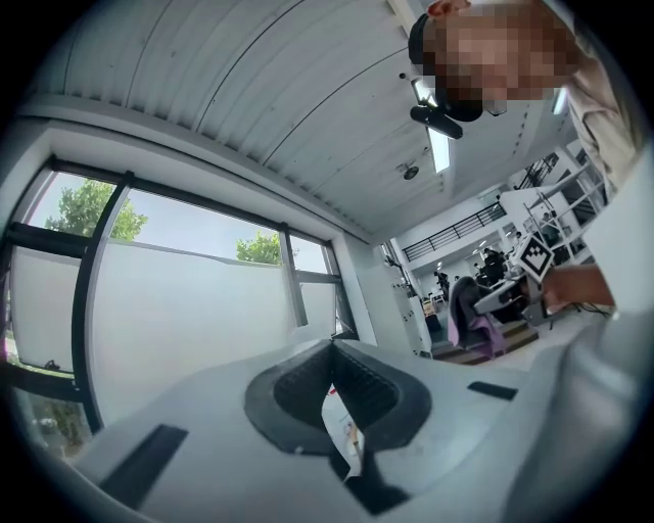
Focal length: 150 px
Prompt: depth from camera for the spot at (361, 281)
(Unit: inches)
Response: About 84.6 in

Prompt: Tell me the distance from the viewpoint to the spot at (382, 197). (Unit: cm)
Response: About 233.7 cm

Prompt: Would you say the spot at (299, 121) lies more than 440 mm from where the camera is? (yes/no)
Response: Yes

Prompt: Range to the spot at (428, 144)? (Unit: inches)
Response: About 58.5 in

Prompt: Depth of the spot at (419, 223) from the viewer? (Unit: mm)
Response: About 2758 mm

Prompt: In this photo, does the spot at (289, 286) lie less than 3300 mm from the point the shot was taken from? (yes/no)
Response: Yes

